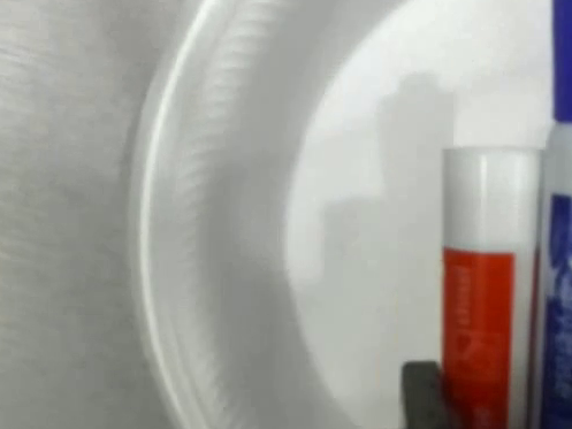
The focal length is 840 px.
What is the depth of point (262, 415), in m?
0.225
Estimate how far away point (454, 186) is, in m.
0.149
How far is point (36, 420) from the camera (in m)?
0.238
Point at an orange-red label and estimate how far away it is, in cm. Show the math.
Position in the image: (477, 273)
Opposite edges: (443, 378), (507, 380)
Size in the image = sqrt((507 - 443)^2 + (380 - 378)^2) = 64 px
Real size ≈ 1.2 cm
Distance from the camera = focal length * real size / size in the image = 840 * 1.2 / 64 = 15.8 cm
